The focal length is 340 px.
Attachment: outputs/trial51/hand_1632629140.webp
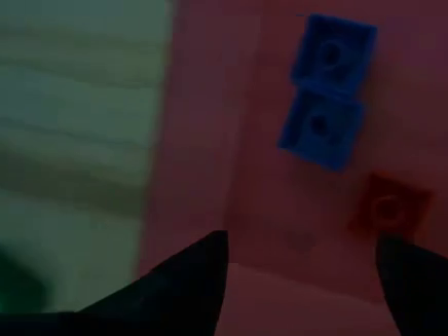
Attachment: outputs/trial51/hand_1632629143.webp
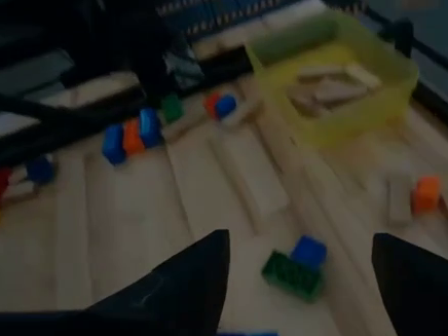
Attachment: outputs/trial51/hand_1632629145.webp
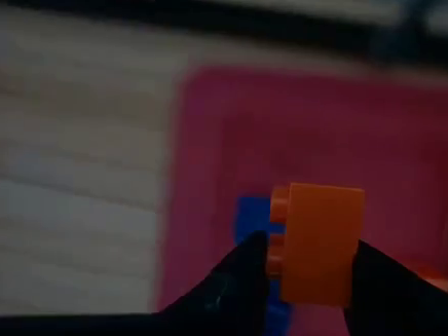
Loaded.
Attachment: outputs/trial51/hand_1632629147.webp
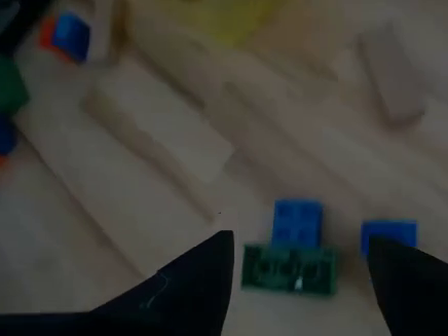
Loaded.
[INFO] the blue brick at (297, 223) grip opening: 0.034 m.
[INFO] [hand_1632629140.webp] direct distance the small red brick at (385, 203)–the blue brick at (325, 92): 0.059 m.
